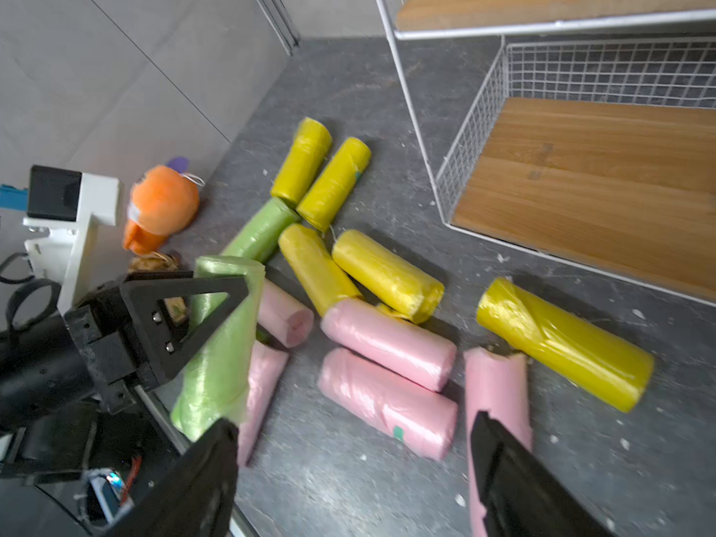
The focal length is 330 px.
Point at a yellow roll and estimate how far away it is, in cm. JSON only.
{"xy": [563, 342], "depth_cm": 27.3}
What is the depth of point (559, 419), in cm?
28.8
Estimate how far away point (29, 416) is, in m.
0.196
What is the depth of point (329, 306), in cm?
37.7
